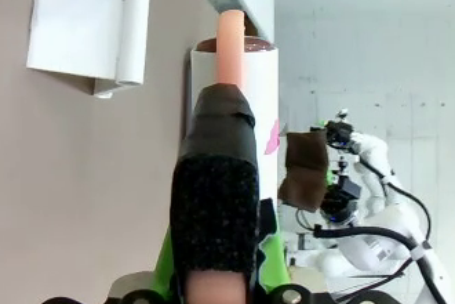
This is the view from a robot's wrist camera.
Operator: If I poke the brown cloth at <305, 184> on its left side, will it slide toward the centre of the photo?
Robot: no
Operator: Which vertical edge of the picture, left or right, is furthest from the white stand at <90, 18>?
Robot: right
